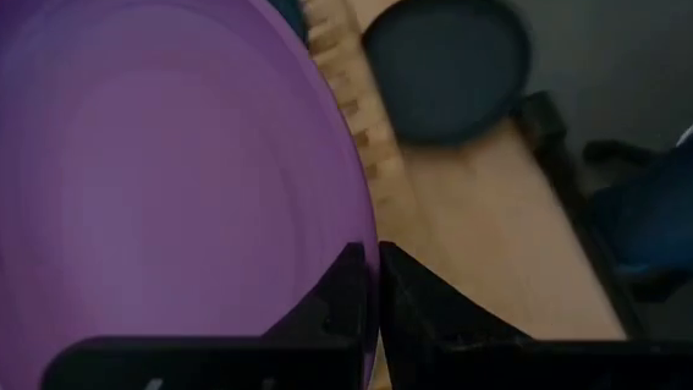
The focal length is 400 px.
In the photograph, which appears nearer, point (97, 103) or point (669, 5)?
point (97, 103)

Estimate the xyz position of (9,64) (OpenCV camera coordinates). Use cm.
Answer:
(-13.2, -5.1, 15.1)

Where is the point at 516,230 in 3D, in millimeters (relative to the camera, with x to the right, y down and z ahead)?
(170, 36, 398)

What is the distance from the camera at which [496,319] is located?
2.58 inches

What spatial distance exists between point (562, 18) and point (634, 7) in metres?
0.190

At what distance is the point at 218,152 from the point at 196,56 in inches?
1.29

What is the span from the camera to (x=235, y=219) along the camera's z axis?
0.462 ft

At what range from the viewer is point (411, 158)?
1.470 feet

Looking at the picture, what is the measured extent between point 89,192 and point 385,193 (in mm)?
174

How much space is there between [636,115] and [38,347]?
4.445ft

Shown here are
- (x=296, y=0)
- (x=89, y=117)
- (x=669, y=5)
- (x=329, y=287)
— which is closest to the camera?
(x=329, y=287)

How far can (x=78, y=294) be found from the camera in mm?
166

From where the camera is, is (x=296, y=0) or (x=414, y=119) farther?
(x=414, y=119)

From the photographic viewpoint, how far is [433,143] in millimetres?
431

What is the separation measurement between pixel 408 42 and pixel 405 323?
451 mm

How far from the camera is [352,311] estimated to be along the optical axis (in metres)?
0.068

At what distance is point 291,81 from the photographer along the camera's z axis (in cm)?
11.7

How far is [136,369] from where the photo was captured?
0.034 meters

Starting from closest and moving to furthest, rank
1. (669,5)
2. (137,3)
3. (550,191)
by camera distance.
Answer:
1. (137,3)
2. (550,191)
3. (669,5)

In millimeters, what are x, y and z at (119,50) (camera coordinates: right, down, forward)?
(-84, -53, 143)

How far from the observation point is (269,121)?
12.7cm

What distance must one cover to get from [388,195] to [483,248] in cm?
17.8

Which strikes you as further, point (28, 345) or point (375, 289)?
point (28, 345)
